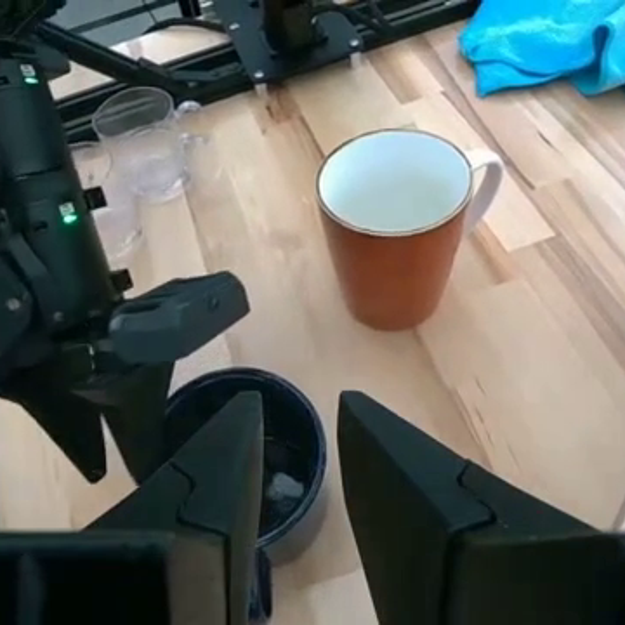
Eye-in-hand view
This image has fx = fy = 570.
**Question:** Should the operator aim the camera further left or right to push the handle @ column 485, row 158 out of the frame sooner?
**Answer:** Left.

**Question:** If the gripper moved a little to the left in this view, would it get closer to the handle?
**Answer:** No.

